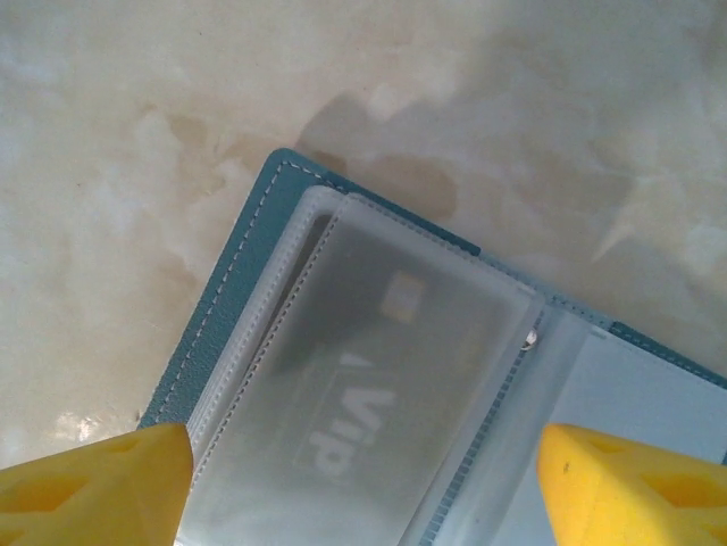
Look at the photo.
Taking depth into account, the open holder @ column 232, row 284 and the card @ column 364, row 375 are 1.5 in apart.
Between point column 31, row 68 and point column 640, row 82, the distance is 6.2 in.
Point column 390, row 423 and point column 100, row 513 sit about 2.5 in from each other.
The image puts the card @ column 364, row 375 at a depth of 4.2 in.
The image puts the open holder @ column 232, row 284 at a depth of 4.3 in.
